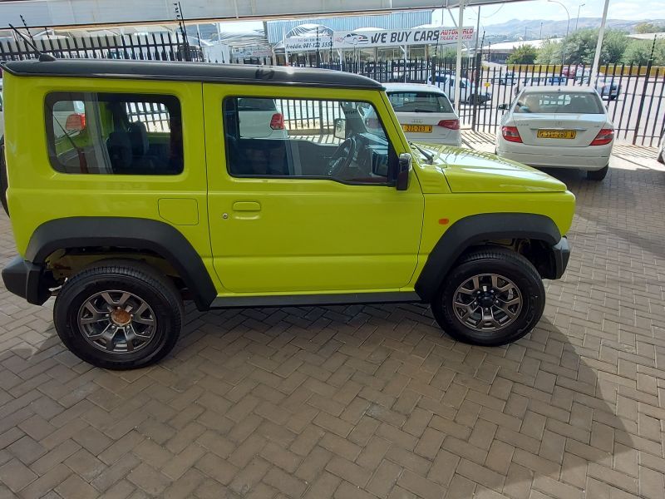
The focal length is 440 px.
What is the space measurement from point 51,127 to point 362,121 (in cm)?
187

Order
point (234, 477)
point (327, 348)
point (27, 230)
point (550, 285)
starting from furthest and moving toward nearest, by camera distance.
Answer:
point (550, 285) > point (327, 348) > point (27, 230) > point (234, 477)

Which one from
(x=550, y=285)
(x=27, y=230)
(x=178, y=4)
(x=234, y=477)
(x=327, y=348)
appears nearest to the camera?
(x=234, y=477)

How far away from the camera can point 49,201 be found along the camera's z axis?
2.65m

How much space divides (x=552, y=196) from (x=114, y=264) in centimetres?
302

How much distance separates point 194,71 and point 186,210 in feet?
2.74

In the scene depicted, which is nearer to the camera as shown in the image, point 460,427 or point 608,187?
point 460,427

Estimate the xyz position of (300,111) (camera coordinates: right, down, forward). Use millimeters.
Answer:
(-204, -879, 2820)

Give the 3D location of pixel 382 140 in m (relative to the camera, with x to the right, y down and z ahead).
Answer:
(0.33, -0.71, 2.87)

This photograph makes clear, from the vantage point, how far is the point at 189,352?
10.9 feet

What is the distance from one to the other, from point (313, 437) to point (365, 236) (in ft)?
4.24

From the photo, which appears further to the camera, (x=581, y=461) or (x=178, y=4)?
(x=178, y=4)

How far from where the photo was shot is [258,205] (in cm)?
282

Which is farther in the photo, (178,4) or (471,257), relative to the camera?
(178,4)

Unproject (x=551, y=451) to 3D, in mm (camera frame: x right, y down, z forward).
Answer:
(1221, 1124, 2461)

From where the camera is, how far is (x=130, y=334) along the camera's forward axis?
3.05 metres

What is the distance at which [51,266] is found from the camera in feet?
9.96

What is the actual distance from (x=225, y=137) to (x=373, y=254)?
1237 mm

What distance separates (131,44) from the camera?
8.80 meters

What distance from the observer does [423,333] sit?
3527mm

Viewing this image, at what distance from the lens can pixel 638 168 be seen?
29.1 feet

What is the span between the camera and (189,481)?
7.48 ft

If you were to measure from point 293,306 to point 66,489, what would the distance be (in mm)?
1607
